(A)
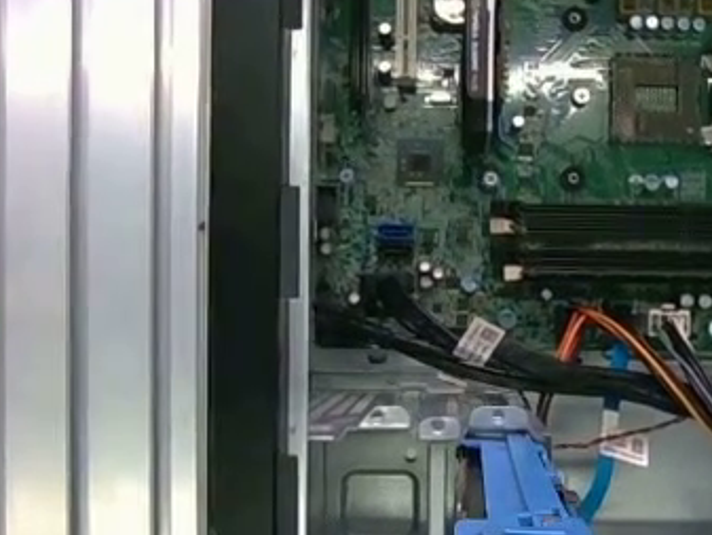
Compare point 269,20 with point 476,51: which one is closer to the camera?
Point 269,20.
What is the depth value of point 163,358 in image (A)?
~41.9cm.
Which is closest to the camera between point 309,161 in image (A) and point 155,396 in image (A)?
Point 309,161 in image (A).
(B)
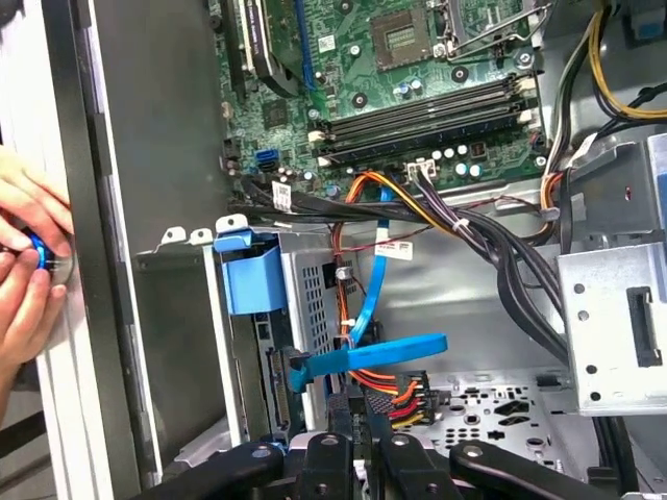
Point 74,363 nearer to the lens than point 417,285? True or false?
False.
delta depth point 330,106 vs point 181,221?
~5.2cm.
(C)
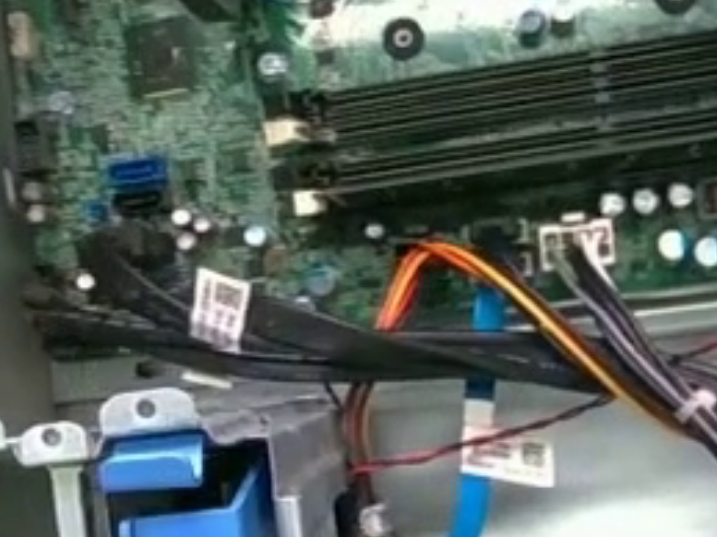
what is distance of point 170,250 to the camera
~32.3cm.
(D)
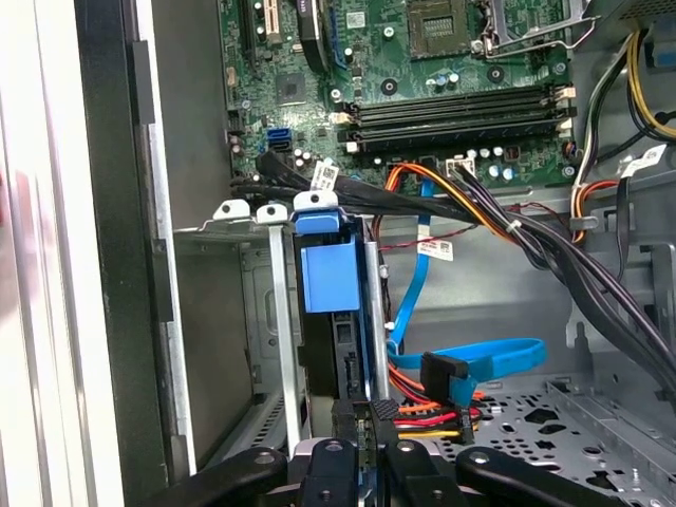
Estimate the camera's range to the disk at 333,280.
~16.5cm.
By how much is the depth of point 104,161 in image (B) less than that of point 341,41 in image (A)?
19.1cm.
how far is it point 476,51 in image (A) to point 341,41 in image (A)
~9.5cm.
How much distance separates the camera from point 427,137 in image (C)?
~32.1cm.
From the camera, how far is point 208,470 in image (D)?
~10.2cm.
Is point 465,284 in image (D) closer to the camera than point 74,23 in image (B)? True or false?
False.
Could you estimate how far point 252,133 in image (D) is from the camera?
~30.9cm.
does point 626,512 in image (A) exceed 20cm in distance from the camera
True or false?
True.
